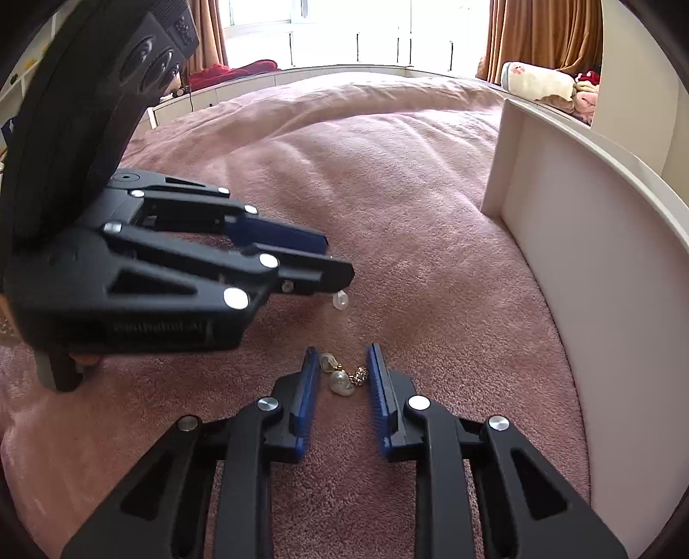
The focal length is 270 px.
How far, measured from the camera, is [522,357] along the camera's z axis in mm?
107

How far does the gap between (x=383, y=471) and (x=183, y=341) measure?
0.09 m

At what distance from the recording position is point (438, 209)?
17.5 centimetres

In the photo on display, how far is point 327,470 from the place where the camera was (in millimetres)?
87

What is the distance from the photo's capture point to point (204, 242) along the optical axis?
0.513 feet

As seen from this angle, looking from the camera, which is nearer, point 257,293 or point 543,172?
point 257,293

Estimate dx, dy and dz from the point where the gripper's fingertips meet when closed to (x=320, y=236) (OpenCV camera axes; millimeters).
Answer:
(-14, -64, 16)

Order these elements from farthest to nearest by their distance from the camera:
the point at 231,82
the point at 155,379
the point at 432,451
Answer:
the point at 231,82, the point at 155,379, the point at 432,451

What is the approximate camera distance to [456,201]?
18.6 centimetres

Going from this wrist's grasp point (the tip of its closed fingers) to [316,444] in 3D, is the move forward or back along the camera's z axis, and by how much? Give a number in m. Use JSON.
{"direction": "back", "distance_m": 0.035}

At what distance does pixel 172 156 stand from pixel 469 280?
32.6 cm

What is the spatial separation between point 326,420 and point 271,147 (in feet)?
0.81

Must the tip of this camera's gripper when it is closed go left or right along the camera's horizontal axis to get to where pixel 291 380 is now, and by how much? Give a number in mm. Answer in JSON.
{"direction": "left", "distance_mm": 21}

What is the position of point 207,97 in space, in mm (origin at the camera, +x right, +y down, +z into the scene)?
(-734, -1016, 1008)

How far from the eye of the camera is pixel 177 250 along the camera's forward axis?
0.07m

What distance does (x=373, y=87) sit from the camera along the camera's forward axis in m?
0.34

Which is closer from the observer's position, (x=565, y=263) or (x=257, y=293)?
(x=257, y=293)

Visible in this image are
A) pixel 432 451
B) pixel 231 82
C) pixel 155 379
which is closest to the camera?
pixel 432 451

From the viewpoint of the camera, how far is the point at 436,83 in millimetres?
416

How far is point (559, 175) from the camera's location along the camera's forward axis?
99 mm

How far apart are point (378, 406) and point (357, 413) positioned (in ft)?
0.07

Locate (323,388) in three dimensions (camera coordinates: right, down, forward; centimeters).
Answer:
(-0.9, 4.4, 10.9)

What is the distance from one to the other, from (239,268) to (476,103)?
0.62 m

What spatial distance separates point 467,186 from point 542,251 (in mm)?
103

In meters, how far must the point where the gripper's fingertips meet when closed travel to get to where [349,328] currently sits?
0.02

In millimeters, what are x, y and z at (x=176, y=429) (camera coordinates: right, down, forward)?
(-51, 43, 59)

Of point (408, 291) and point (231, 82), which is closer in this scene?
point (408, 291)
